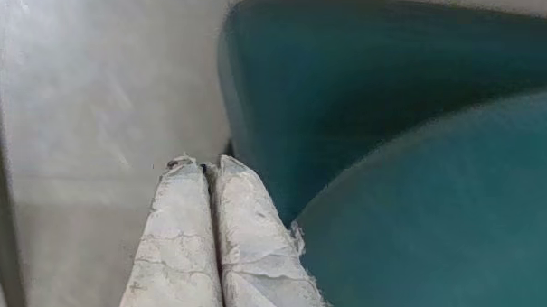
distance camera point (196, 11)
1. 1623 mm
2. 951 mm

1

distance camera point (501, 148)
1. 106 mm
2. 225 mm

2

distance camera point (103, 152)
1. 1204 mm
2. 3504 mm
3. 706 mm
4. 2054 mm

1

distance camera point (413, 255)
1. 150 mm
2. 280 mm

2

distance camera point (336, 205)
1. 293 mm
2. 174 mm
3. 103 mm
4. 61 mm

1

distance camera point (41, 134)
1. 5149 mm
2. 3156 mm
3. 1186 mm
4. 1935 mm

3

